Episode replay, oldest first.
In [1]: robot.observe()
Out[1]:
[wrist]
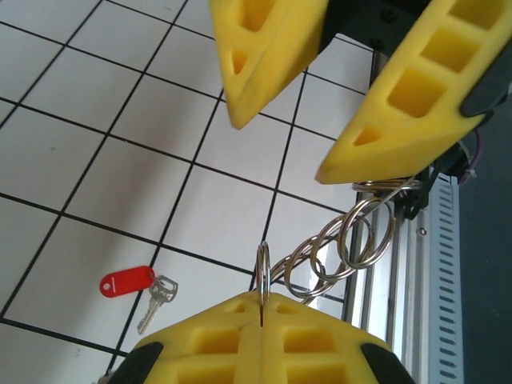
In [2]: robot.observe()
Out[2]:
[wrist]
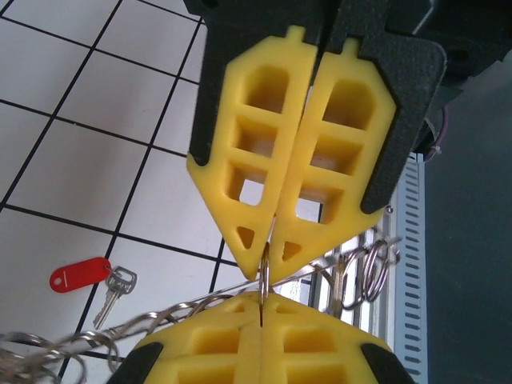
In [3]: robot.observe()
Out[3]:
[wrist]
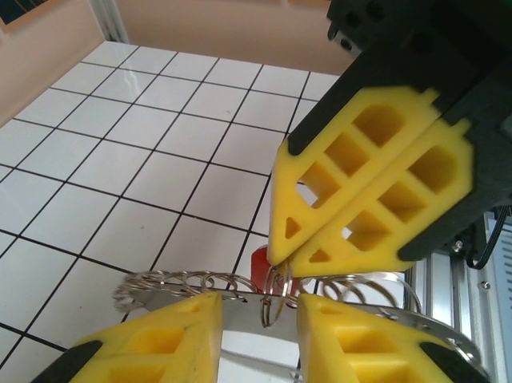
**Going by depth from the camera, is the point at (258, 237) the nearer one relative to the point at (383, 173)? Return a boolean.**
false

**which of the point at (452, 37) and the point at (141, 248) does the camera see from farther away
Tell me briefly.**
the point at (141, 248)

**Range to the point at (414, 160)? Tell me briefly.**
About 3.4 inches from the camera.

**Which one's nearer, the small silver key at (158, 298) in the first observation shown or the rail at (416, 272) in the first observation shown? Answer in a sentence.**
The small silver key is closer.

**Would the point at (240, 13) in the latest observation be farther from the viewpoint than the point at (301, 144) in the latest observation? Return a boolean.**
true

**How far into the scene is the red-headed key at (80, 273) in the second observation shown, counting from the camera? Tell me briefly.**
10.8 inches or so.

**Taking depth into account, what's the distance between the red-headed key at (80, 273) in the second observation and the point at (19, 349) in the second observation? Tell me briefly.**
Estimated: 2.6 inches.

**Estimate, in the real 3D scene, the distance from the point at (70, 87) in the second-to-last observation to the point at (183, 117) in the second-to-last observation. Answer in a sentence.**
They're about 4.8 inches apart.

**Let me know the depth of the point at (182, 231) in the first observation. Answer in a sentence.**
The depth is 12.8 inches.

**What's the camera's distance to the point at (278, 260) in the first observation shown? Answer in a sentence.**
I'd estimate 13.0 inches.

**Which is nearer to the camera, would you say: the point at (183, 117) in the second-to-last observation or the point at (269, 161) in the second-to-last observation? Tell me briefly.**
Should be the point at (269, 161) in the second-to-last observation.

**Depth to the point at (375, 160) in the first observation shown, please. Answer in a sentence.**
The camera is 3.3 inches from the point at (375, 160) in the first observation shown.

